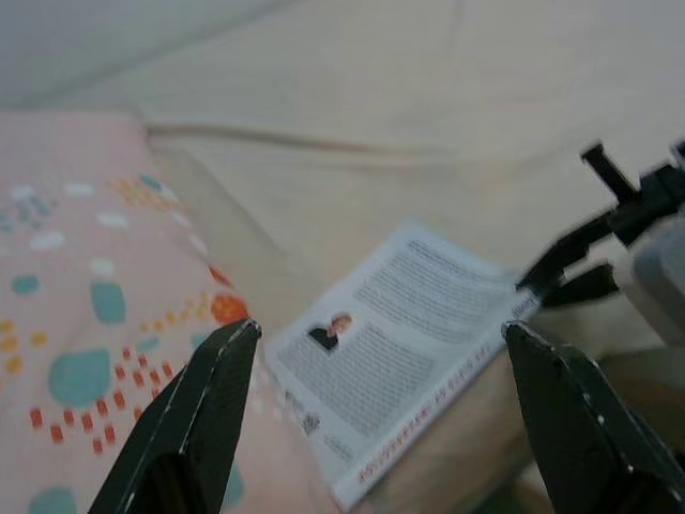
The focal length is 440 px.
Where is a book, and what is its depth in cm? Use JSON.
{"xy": [407, 343], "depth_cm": 31.7}
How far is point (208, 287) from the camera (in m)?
0.276
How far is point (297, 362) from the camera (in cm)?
32.1
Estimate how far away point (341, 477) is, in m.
0.258
